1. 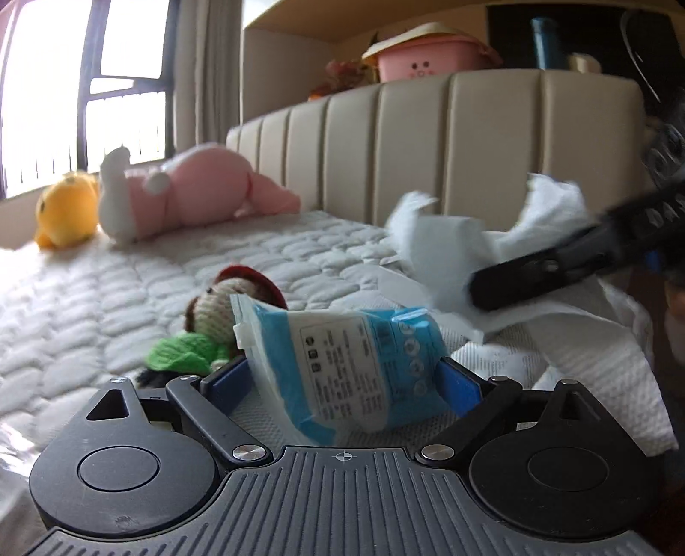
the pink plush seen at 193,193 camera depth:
65.7 cm.
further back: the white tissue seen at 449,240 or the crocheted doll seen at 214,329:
The crocheted doll.
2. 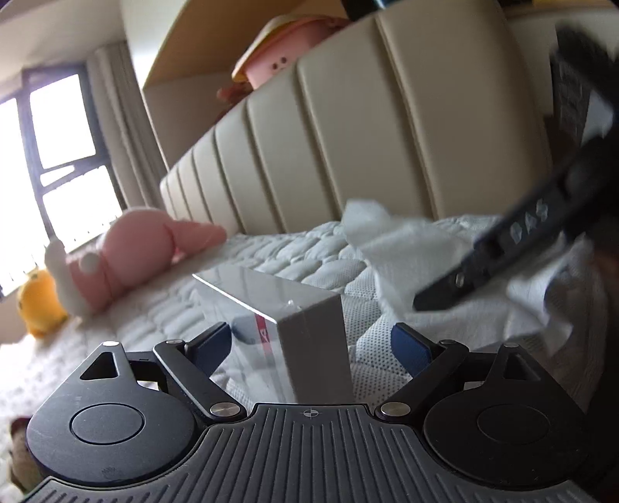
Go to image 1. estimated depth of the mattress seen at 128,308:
31.7 cm.
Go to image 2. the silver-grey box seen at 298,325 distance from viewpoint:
9.9 cm.
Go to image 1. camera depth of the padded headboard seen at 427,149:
57.9 cm.
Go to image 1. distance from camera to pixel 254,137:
107.8 cm.
